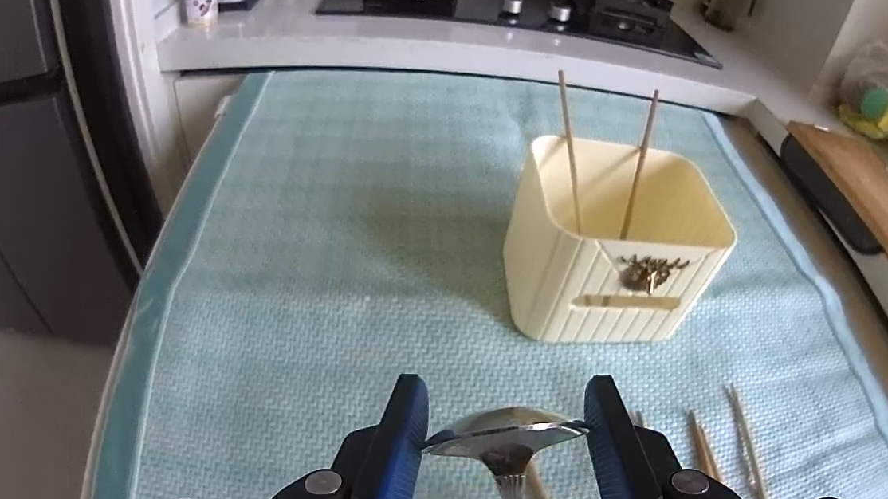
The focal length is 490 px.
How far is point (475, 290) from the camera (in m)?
0.450
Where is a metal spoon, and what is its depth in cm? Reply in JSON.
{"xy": [504, 430], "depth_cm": 10.8}
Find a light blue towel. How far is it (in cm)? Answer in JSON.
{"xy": [316, 294], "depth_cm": 40.9}
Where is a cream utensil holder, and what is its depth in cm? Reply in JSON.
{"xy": [615, 246], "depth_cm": 33.9}
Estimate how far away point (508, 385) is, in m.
0.390
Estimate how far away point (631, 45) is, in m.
0.824
